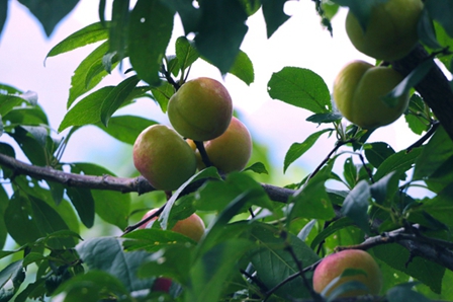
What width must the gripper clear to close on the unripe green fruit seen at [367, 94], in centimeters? 4
